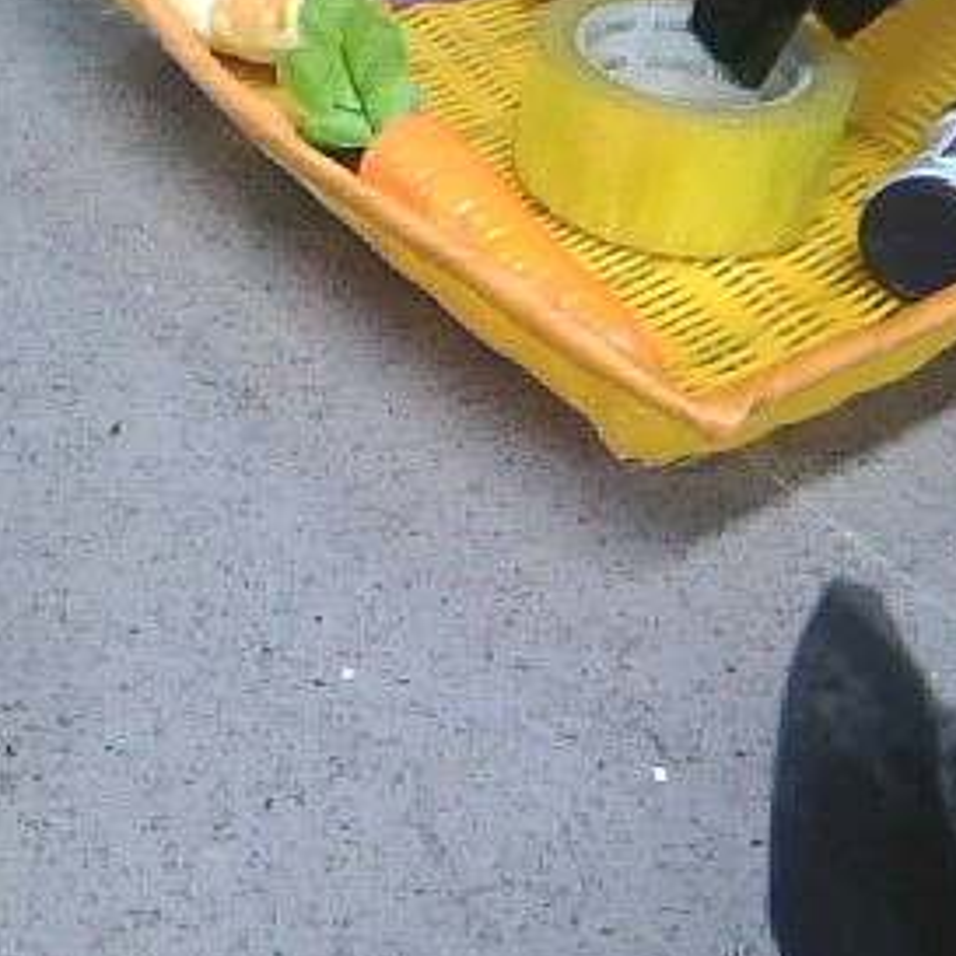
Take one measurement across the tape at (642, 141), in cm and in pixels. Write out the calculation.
Real size ~ 10.1 cm
Edge pixels: (526, 75), (820, 167)
Apparent size = sqrt((820 - 526)**2 + (167 - 75)**2) = 308 px
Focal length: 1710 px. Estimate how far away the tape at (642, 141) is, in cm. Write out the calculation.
Distance from the camera = focal length * real size / apparent size = 1710 * 10.1 / 308 = 56.1 cm
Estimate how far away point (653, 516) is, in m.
0.49
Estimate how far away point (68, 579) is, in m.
0.45
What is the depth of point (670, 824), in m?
0.41
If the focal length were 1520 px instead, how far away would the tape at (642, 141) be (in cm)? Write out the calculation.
Distance from the camera = focal length * real size / apparent size = 1520 * 10.1 / 308 = 49.8 cm
